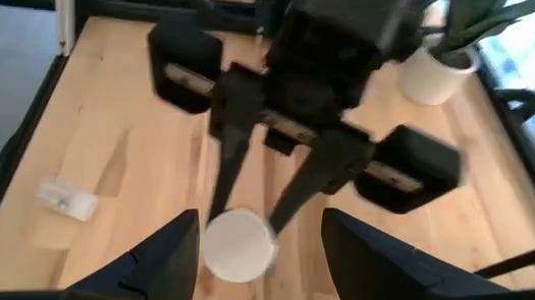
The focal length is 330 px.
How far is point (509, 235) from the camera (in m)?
0.439
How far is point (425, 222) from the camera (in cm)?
43.5
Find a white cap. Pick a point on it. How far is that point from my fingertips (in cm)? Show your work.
Where the fingertips would meet: pixel (266, 222), depth ≈ 10.9 cm
White cap: pixel (238, 237), depth ≈ 12.8 cm
Forward = object depth - fingertip depth = 12.8 - 10.9 = 1.9 cm
Right of the fingertips ≈ -0.9 cm
Down from the fingertips ≈ 0.9 cm
Straight-line distance = sqrt(forward^2 + right^2 + down^2) = sqrt(1.9^2 + (-0.9)^2 + 0.9^2) = 2.3 cm
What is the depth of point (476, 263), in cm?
41.1
